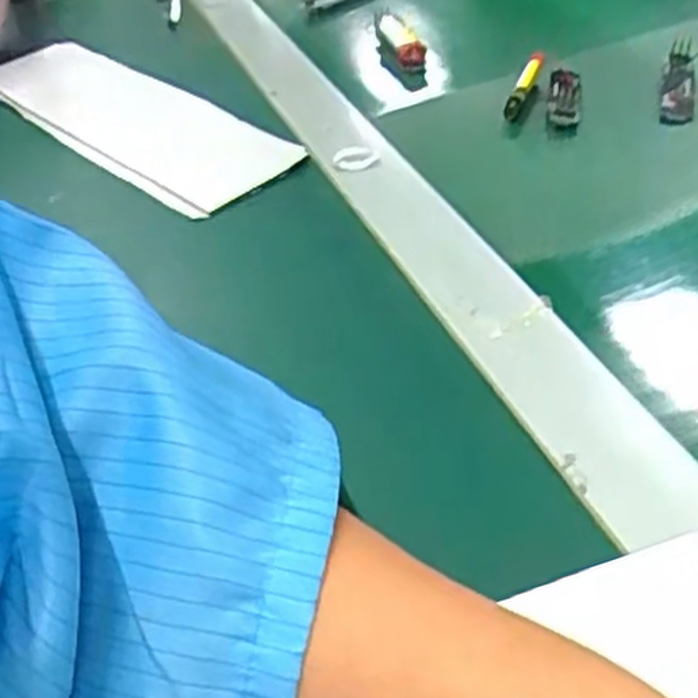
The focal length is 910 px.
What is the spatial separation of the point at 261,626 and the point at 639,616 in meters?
0.117

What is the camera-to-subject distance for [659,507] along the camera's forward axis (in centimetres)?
27.3

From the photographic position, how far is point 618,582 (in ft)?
0.834

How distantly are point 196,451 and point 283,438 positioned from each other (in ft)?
0.090

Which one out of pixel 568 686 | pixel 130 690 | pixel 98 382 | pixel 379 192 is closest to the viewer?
pixel 568 686

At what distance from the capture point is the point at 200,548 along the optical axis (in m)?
0.194

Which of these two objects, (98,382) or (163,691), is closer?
(163,691)

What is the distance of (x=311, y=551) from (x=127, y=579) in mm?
41

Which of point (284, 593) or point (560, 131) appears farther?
point (560, 131)

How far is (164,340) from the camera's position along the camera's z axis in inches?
8.79

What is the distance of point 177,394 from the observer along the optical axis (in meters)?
0.210

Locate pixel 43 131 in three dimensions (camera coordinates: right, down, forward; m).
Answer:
(-0.190, -0.135, 0.571)

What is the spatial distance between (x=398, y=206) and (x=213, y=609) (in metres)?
0.298

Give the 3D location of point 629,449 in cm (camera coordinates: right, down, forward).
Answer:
(9.1, 3.3, 29.6)

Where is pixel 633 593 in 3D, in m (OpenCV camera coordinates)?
(0.080, 0.068, 0.253)

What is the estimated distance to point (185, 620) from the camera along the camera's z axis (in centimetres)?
19.0

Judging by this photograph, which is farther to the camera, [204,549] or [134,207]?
[134,207]

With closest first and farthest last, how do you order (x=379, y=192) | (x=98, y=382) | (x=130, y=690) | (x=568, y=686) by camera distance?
(x=568, y=686), (x=130, y=690), (x=98, y=382), (x=379, y=192)

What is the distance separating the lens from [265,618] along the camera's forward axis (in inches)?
7.45

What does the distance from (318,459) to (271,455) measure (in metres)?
0.014

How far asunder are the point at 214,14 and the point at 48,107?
188mm

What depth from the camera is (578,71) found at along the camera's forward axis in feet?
1.765

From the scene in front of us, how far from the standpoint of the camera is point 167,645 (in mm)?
189
